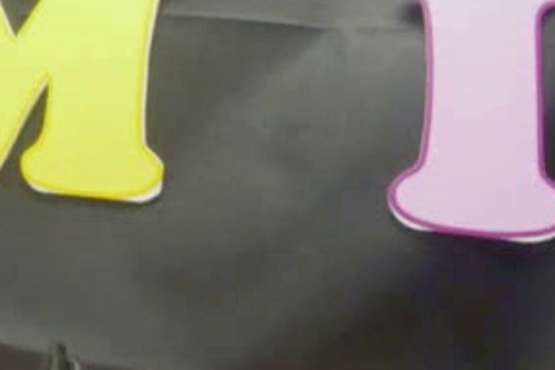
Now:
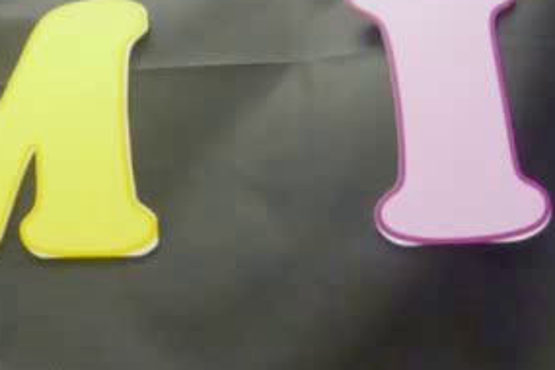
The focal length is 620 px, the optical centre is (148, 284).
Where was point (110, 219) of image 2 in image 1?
[115, 161]
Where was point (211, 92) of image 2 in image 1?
[238, 47]
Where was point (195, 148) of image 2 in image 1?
[214, 101]
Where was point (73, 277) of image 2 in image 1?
[69, 216]
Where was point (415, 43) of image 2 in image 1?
[456, 27]
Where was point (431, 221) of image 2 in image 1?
[446, 208]
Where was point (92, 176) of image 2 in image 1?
[103, 116]
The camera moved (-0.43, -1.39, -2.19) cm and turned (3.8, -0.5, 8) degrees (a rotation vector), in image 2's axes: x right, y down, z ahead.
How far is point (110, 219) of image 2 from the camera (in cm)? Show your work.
In image 1: (115, 161)
Lens distortion: too large to triangulate
Estimated depth: about 62.8 cm
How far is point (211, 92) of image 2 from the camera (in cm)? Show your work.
In image 1: (238, 47)
Lens distortion: too large to triangulate
Estimated depth: about 59.3 cm
